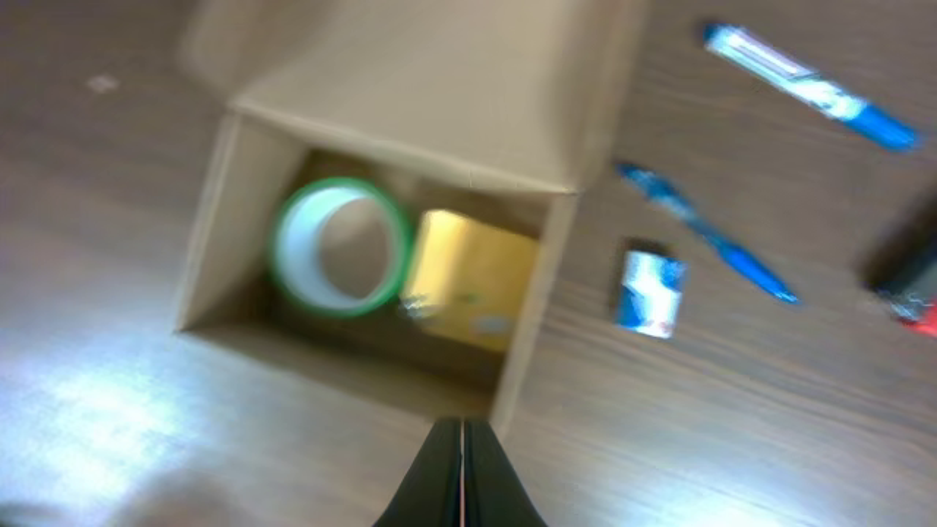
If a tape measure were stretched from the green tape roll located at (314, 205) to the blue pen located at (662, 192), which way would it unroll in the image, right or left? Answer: Right
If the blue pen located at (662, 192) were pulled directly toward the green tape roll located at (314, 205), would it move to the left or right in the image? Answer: Left
